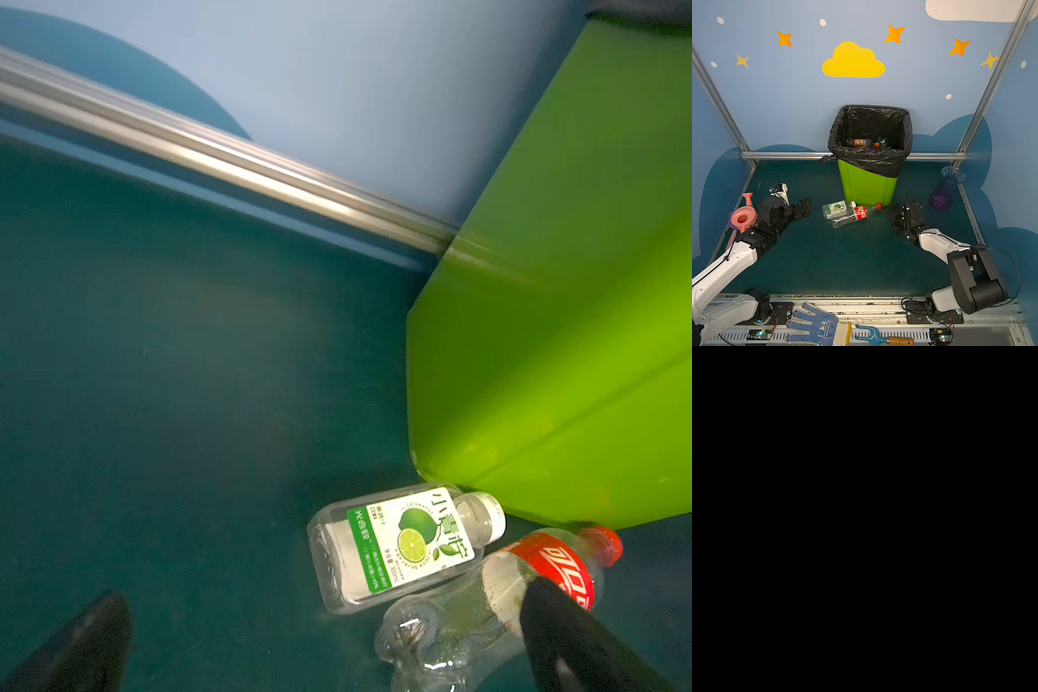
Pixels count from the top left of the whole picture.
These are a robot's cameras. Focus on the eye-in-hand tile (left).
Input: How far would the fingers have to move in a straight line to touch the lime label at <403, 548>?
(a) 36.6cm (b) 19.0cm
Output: (b) 19.0cm
